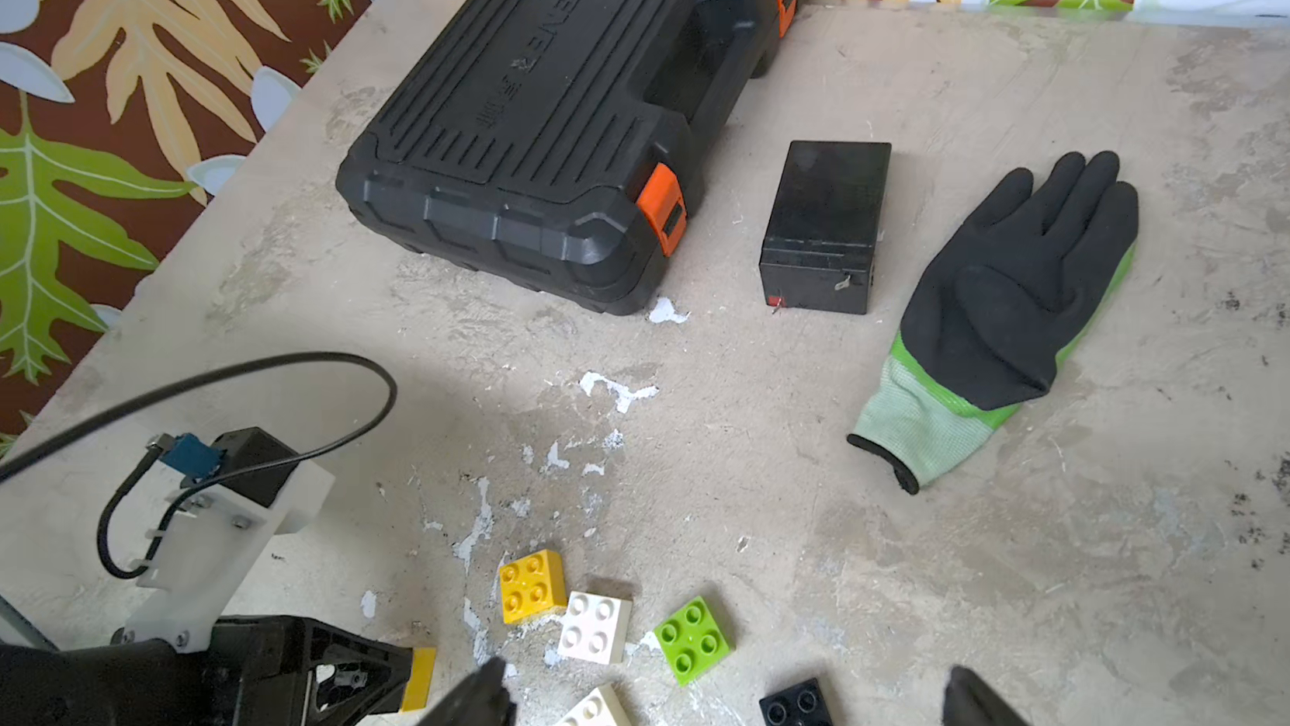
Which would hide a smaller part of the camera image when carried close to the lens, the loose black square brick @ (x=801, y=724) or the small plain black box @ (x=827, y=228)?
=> the loose black square brick
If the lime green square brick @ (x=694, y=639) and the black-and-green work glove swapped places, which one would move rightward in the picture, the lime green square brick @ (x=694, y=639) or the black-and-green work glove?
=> the lime green square brick
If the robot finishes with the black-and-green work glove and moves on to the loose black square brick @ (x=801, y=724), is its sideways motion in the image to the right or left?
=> left
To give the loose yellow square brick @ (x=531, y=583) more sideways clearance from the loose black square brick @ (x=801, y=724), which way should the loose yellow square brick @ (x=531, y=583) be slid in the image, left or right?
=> left
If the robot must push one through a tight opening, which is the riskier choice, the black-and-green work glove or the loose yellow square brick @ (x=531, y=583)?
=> the black-and-green work glove
